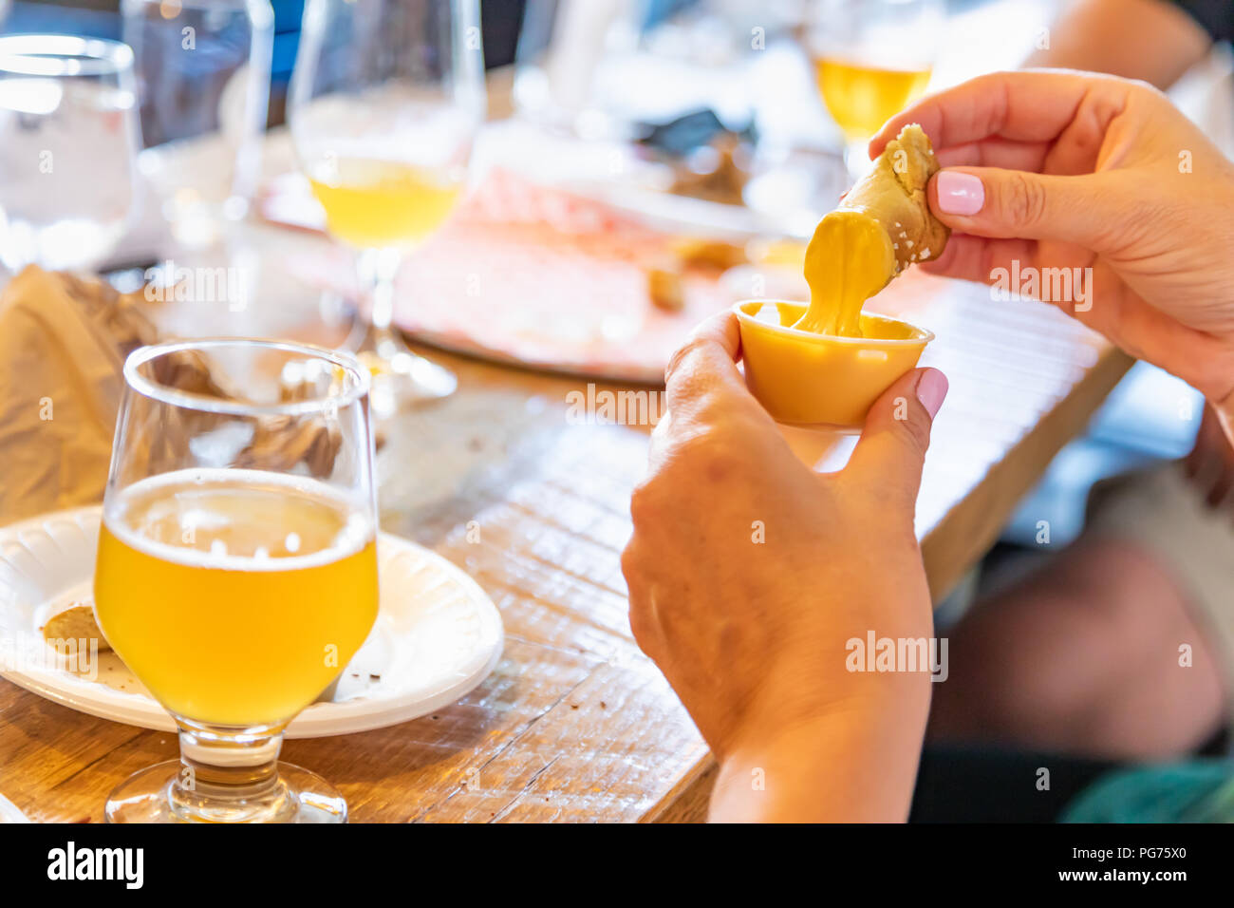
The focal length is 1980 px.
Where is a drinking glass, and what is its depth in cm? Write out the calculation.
Location: (238, 565)
Endpoints: (223, 821), (250, 342)
Size in the image = √((250 − 223)² + (821 − 342)²) = 480 px
Physical size ≈ 12.9 cm
Depth = focal length × physical size / size in the image = 1980 × 12.9 / 480 = 53.2 cm
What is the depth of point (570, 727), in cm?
63.0
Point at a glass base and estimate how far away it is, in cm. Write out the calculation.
Location: (216, 806)
Endpoints: (107, 800), (345, 802)
Size in the image = √((345 − 107)² + (802 − 800)²) = 238 px
Physical size ≈ 6.6 cm
Depth = focal length × physical size / size in the image = 1980 × 6.6 / 238 = 54.9 cm
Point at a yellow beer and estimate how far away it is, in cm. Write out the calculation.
Location: (234, 591)
Endpoints: (97, 574), (375, 608)
Size in the image = √((375 − 97)² + (608 − 574)²) = 280 px
Physical size ≈ 7.5 cm
Depth = focal length × physical size / size in the image = 1980 × 7.5 / 280 = 53.0 cm
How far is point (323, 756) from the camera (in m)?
0.59
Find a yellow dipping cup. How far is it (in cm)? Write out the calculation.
Location: (822, 364)
Endpoints: (743, 358), (911, 368)
Size in the image = √((911 − 743)² + (368 − 358)²) = 168 px
Physical size ≈ 5.4 cm
Depth = focal length × physical size / size in the image = 1980 × 5.4 / 168 = 63.6 cm
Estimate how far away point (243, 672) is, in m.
0.53
